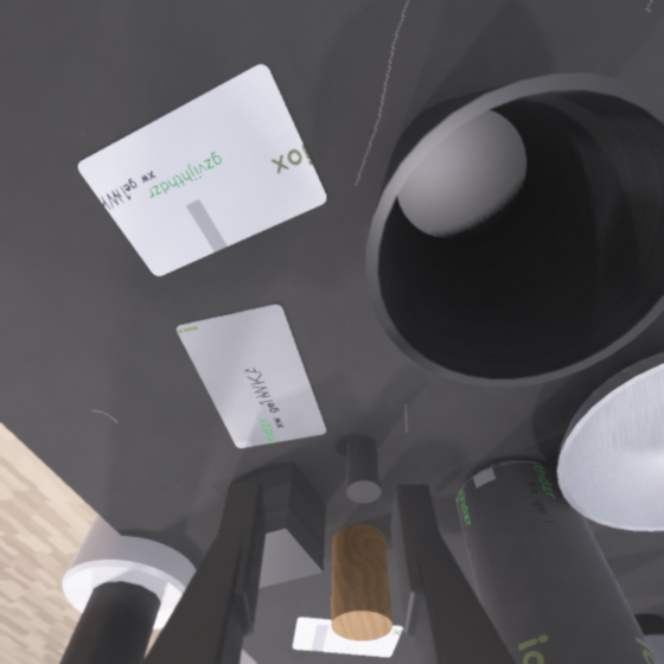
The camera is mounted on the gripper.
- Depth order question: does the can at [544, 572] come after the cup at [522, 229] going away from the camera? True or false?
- true
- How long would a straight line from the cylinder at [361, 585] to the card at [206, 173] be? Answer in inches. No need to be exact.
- roughly 9 in
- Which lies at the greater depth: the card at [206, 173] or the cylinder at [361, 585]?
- I'd go with the cylinder.
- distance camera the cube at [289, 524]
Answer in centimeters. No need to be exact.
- Estimated at 24 cm.
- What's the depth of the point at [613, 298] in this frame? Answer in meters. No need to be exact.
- Close to 0.13 m.
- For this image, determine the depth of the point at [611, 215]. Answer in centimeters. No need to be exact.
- About 13 cm from the camera.
